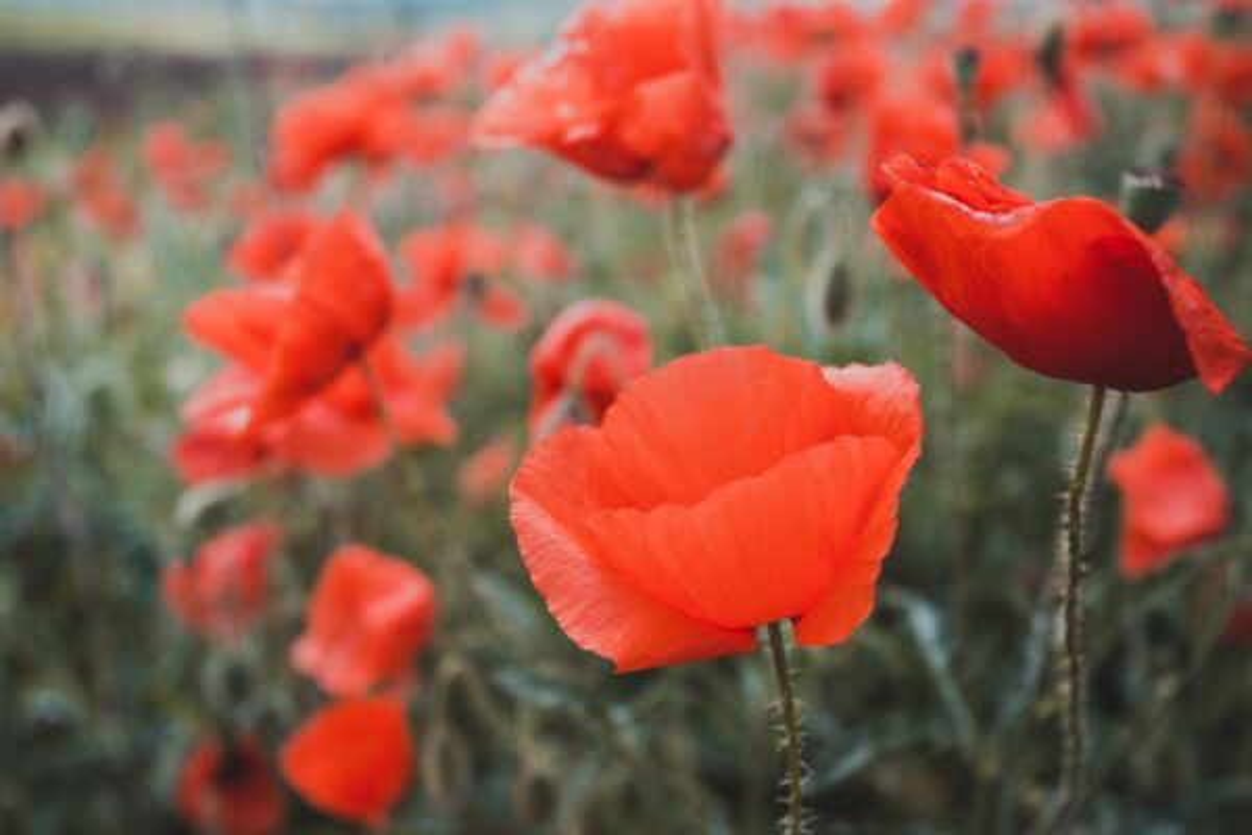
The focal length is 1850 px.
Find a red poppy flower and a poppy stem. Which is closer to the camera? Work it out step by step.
Red poppy flower: pixel (720, 506), depth: about 31.0 cm
Poppy stem: pixel (1077, 621), depth: about 34.2 cm
Depths: 31.0 < 34.2
Closer to the camera: red poppy flower
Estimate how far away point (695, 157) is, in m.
0.43
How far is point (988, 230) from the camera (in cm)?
30.5
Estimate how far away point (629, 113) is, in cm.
42.4
